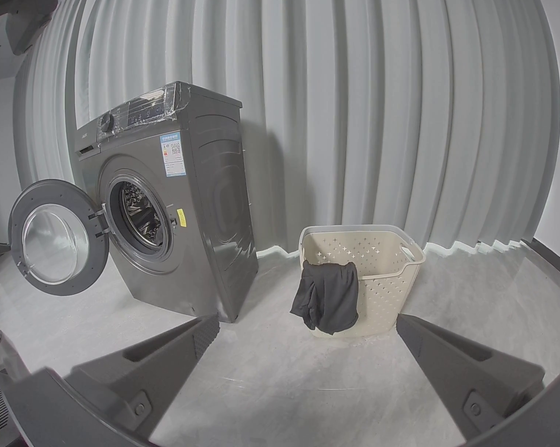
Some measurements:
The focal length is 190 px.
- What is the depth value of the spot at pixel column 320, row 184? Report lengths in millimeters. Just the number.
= 990
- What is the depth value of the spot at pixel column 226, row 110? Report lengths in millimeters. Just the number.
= 615
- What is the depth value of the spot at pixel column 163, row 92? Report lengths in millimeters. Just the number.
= 382
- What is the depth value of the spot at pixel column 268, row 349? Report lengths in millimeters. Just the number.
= 623
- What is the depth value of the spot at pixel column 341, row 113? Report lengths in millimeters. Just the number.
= 795
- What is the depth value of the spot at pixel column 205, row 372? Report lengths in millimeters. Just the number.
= 543
